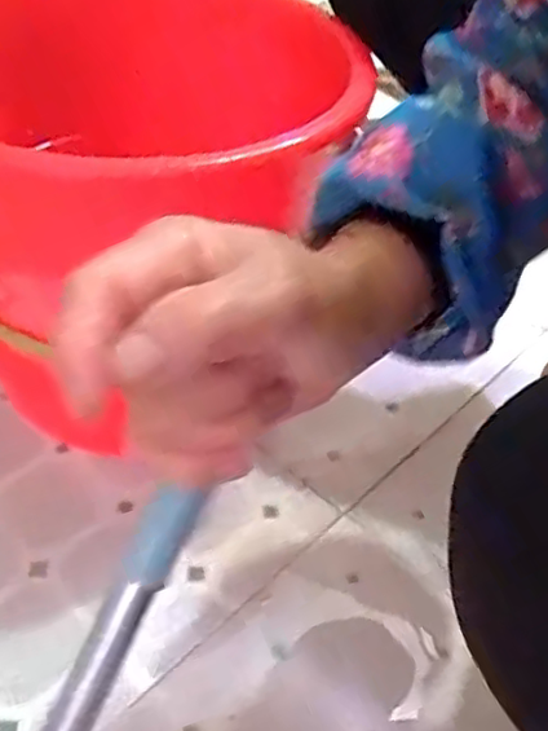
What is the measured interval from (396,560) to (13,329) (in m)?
0.297

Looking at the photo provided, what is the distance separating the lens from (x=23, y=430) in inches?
23.10

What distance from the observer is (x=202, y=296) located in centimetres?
22.6

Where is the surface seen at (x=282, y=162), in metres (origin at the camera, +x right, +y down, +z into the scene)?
(0.004, -0.104, 0.407)

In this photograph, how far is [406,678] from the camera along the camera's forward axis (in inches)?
19.00

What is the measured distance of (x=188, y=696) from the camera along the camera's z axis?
46.1 centimetres

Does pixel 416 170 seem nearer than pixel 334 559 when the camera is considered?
Yes

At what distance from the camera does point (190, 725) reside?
44.9cm

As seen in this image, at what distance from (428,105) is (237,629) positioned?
339mm

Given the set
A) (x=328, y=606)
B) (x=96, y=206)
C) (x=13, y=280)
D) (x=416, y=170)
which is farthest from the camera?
(x=328, y=606)

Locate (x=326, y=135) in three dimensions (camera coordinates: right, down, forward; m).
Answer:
(0.028, -0.123, 0.423)

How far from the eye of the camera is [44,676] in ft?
1.490

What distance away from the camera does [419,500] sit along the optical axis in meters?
0.569

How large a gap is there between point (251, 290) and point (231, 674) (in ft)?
1.064

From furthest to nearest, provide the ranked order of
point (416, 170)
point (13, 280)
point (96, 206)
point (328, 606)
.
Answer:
point (328, 606), point (13, 280), point (96, 206), point (416, 170)

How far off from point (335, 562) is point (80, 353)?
0.369 m

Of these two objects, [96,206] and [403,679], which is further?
[403,679]

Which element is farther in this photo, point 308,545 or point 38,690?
point 308,545

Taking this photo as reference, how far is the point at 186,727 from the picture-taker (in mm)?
448

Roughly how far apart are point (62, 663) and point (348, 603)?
0.185 metres

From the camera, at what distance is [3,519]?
52.7cm

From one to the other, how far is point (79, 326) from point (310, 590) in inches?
13.98

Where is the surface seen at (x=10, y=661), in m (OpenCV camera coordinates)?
(-0.157, 0.176, 0.458)
